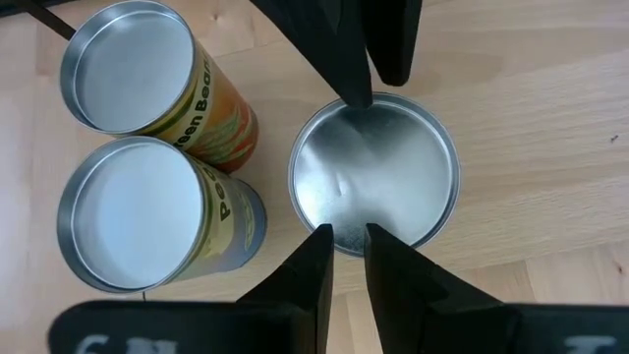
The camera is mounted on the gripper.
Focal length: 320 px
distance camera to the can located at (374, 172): 5.0 in
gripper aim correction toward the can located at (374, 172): 0.5 in to the right, 0.6 in up
